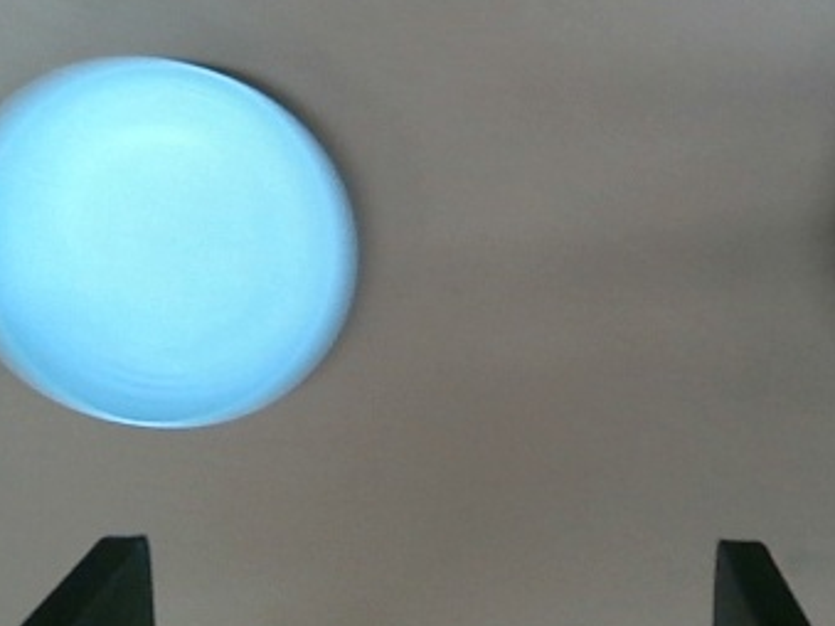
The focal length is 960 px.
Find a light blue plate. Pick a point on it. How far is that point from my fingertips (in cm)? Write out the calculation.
Where the fingertips would meet: pixel (433, 596), depth ~ 16.4 cm
Light blue plate: pixel (153, 255), depth ~ 51.5 cm
Forward = object depth - fingertip depth = 51.5 - 16.4 = 35.1 cm
Right of the fingertips ~ -17.3 cm
Down from the fingertips ~ -5.1 cm
Straight-line distance = sqrt(forward**2 + right**2 + down**2) = sqrt(35.1**2 + (-17.3)**2 + (-5.1)**2) = 39.5 cm
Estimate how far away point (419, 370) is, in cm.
55.5
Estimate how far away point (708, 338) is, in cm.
56.8
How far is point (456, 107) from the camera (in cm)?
52.4
